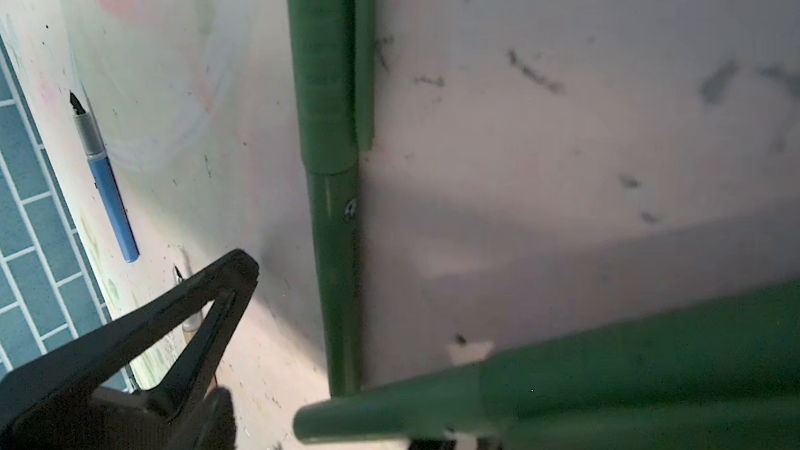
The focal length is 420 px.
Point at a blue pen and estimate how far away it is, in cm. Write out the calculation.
Location: (88, 129)
Endpoints: (77, 98), (132, 261)
Size in the image = √((132 - 77)² + (261 - 98)²) = 172 px
Real size ≈ 11.8 cm
Distance = focal length · real size / size in the image = 420 · 11.8 / 172 = 28.8 cm
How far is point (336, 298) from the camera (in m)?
0.112
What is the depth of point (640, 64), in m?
0.055
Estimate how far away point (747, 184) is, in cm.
5.1
